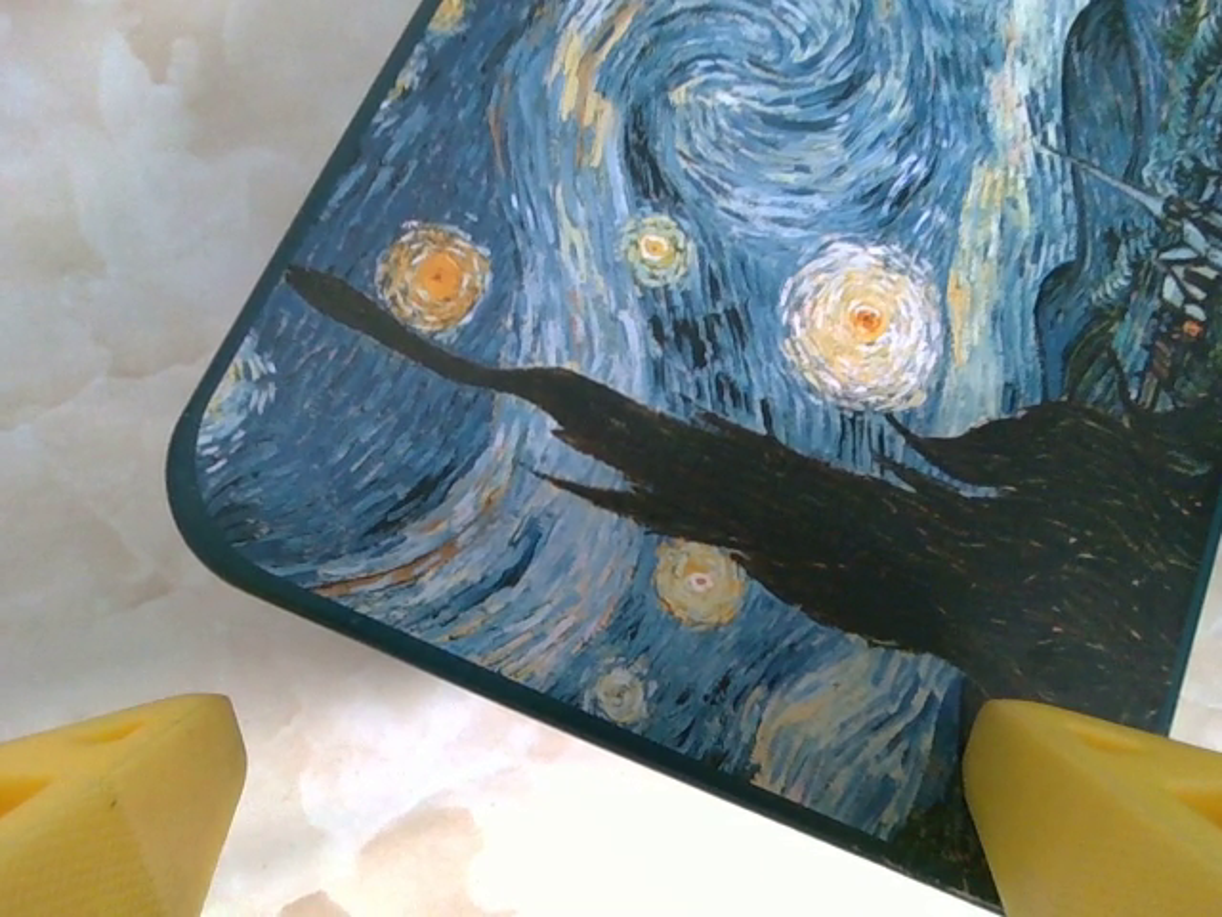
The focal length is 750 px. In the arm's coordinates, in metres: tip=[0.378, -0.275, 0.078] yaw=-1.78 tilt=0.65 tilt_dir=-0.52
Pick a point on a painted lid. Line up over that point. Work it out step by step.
Painted lid: pixel (766, 383)
Where the gripper would land: (604, 739)
Error right in the image ≈ 0.019 m
Error up in the image ≈ 0.044 m
Image right, in the arm's axes = (cos(yaw), sin(yaw)) = (cos(-1.78), sin(-1.78)) = (-0.208, -0.978)
Image up, in the arm's axes = (-sin(yaw), cos(yaw)) = (0.978, -0.208)
Move = error right × image right + error up × image up = 0.019 × (-0.208, -0.978) + 0.044 × (0.978, -0.208) = (0.039, -0.028) m
Target = tip + move = (0.378, -0.275) + (0.039, -0.028) = (0.417, -0.303) m
Distance to move = √(0.039² + (-0.028)²) = 0.048 m
Lined up before the move (within 0.02 m)? 0.048 ≥ 0.02, so no
